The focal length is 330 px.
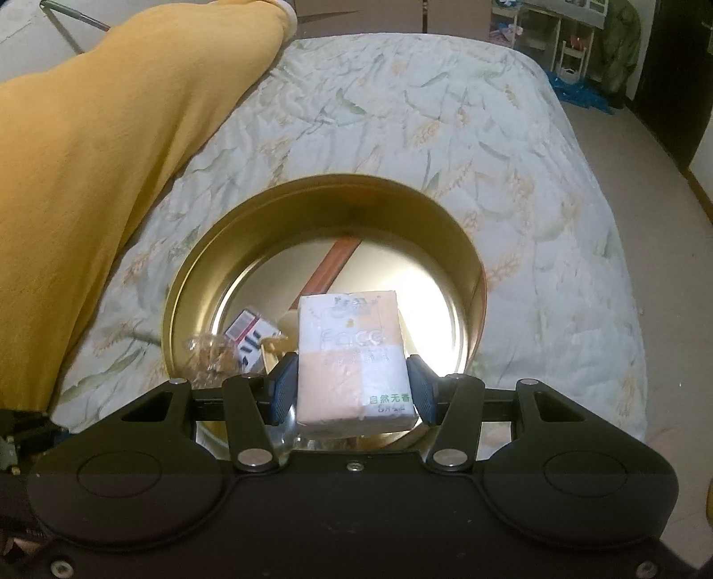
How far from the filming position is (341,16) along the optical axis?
162.4 cm

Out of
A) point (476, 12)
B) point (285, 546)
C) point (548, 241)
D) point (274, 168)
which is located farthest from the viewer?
point (476, 12)

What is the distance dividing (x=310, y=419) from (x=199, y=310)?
271mm

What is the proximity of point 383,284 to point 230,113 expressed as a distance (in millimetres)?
531

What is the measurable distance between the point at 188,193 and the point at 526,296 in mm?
485

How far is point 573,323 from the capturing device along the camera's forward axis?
0.298 meters

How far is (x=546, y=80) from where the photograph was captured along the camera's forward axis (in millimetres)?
677

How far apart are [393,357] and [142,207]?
19.39 inches

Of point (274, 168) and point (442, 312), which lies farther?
point (274, 168)

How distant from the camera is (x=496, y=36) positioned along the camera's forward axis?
1.733 m

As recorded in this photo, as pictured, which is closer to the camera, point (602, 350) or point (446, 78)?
point (602, 350)

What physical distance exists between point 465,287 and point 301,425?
0.238 m

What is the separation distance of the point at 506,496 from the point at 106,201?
1.668 feet

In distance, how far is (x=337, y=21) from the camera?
165.1cm

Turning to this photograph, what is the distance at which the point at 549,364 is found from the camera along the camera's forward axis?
27.9 centimetres

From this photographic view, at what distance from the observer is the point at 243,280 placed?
14.71 inches

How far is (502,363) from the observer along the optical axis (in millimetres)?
289

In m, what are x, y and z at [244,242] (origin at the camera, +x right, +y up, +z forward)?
(-0.130, 0.046, 0.369)

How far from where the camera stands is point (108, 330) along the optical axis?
1.177 ft

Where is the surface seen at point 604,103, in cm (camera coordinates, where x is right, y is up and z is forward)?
(190.9, 137.7, 175.2)

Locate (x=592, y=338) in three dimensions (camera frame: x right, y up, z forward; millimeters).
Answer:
(250, -60, 286)

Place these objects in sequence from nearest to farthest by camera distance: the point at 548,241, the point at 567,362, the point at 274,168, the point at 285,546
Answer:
the point at 285,546
the point at 567,362
the point at 548,241
the point at 274,168

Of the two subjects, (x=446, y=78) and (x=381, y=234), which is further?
(x=446, y=78)
